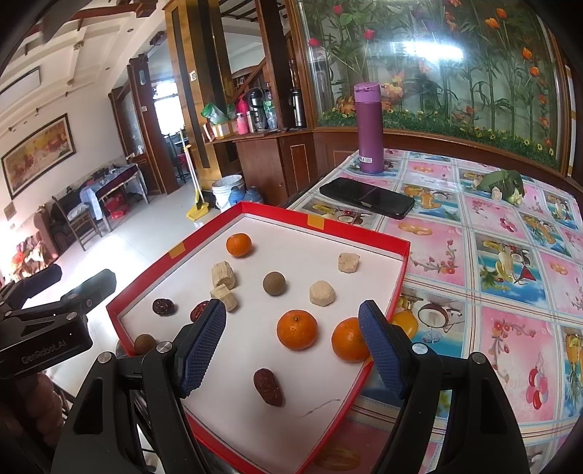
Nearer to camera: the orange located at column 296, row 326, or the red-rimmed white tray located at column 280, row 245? The orange is nearer.
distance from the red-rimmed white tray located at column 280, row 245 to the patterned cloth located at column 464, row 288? Straight line: 9 inches.
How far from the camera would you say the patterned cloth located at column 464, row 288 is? Its depth is about 7 inches.
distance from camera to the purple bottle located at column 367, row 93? Roughly 15 inches.
